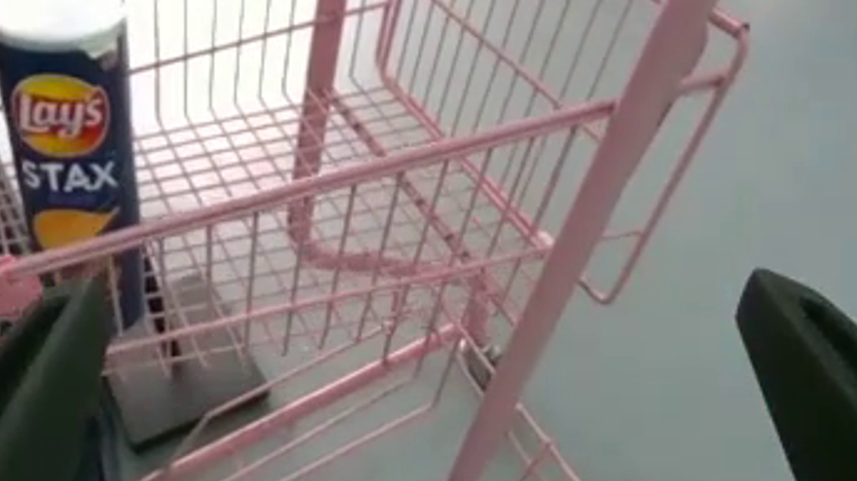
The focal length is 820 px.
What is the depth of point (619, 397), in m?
1.287
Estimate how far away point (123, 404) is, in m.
1.188
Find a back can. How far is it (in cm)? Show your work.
Pixel: (53, 26)
Edges: (7, 125), (127, 100)
Span in the image = √((127 − 7)² + (125 − 100)²) = 123 px
Real span ≈ 6.2 cm
Depth = focal length × real span ÷ span in the image = 820 × 6.2 ÷ 123 = 41.3 cm
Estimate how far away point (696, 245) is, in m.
1.514
